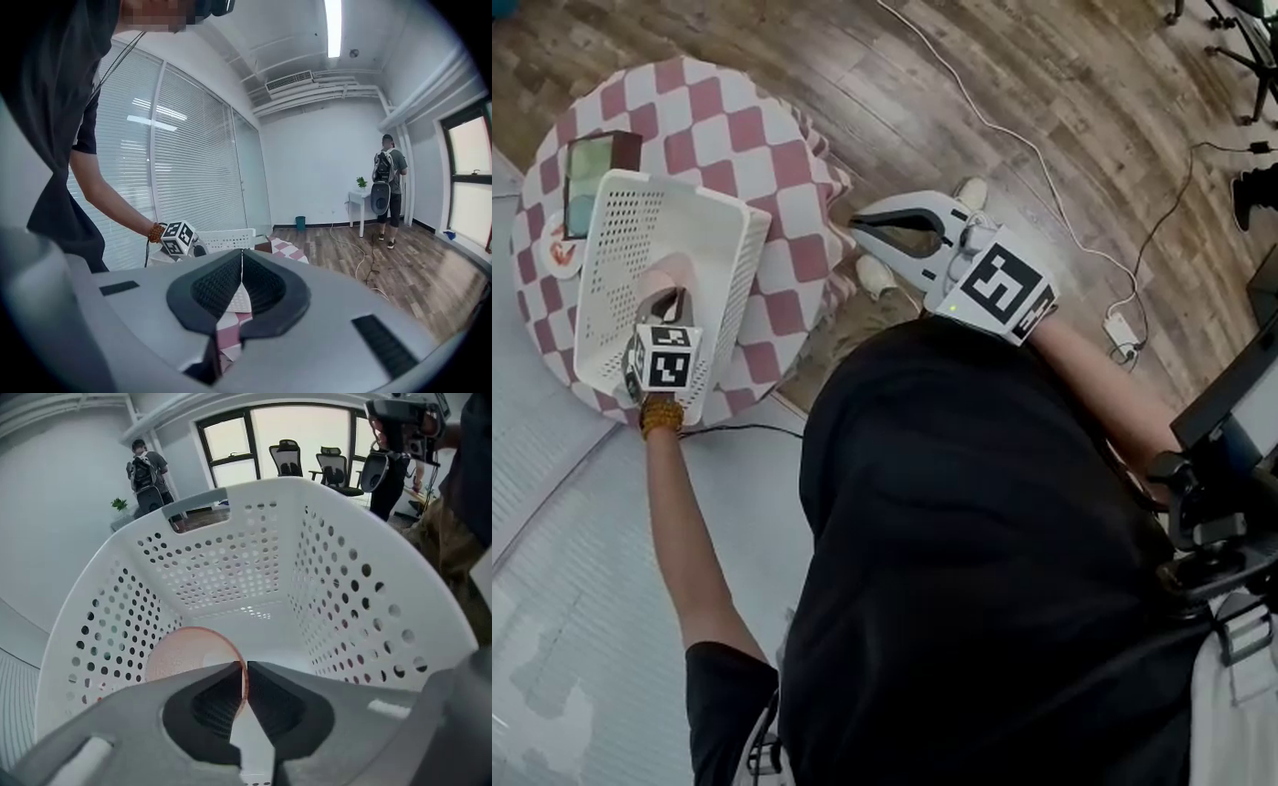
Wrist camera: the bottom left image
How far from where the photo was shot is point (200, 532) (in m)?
0.178

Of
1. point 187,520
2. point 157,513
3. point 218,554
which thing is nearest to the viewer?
point 157,513

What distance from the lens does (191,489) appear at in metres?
2.452

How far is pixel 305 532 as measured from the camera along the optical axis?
0.516 ft

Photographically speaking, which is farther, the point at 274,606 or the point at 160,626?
the point at 274,606

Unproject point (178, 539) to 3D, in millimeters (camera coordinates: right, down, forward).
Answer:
(-95, -71, 180)

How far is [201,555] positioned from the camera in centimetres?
20.5

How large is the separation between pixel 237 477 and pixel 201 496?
10.404 ft

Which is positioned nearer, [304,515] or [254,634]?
[304,515]

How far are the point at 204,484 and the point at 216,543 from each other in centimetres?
311.9

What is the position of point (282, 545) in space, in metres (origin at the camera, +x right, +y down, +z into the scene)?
(0.056, -0.068, 0.207)

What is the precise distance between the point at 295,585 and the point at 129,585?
26.3 cm

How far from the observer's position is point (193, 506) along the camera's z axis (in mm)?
150

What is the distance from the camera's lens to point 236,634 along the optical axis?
27.7cm

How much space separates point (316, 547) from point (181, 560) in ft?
0.619

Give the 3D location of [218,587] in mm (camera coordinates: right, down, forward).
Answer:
(-52, -4, 258)

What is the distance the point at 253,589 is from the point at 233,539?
0.114 m

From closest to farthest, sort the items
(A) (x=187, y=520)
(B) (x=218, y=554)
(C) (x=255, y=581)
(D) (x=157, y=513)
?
(D) (x=157, y=513)
(B) (x=218, y=554)
(C) (x=255, y=581)
(A) (x=187, y=520)

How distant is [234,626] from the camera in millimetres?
288

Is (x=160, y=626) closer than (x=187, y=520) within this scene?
Yes

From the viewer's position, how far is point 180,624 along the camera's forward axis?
0.281m

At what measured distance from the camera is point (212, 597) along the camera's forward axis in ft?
0.908

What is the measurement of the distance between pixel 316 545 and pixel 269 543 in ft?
0.254
